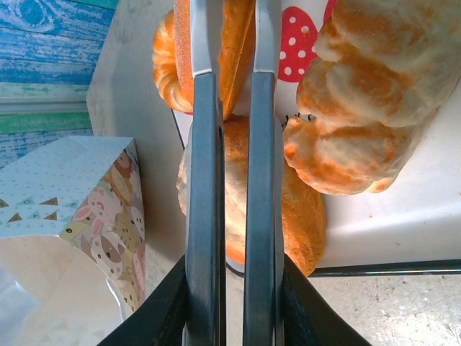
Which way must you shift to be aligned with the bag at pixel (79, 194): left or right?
left
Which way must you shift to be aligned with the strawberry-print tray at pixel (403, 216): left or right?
right
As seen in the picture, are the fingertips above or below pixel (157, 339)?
above
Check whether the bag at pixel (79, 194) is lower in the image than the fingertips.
no
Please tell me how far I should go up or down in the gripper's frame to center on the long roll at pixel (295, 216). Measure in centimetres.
down: 2.8
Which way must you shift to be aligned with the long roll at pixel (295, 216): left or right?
right
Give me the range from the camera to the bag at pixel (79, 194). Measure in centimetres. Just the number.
29.9
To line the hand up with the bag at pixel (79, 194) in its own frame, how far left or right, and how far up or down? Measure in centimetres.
left: 16.5, then down: 8.8
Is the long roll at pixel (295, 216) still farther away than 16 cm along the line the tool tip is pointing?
no
